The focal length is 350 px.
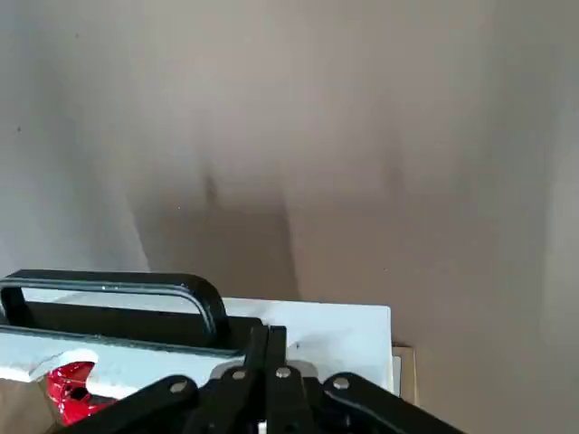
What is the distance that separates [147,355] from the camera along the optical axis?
6.39 inches

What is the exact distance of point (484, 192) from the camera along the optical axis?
26.0 centimetres

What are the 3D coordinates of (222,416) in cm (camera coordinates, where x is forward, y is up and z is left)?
(8.2, -4.7, 1.6)

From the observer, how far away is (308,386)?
0.109 metres

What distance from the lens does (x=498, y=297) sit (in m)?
0.285

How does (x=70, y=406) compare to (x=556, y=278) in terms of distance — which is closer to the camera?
(x=70, y=406)

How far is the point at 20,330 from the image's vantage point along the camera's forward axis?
192 millimetres

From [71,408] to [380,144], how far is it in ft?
0.867

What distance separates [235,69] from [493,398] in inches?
14.58

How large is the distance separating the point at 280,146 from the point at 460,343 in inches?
9.23

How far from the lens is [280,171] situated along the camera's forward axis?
0.303 m

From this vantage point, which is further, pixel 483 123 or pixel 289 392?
pixel 483 123

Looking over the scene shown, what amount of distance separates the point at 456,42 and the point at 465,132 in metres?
0.061

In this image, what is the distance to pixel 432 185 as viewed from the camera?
270 millimetres

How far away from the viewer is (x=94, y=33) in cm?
31.1

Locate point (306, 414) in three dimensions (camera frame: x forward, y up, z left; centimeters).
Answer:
(8.2, -4.6, -0.4)

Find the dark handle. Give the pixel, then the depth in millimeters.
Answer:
(118, 287), 176 millimeters
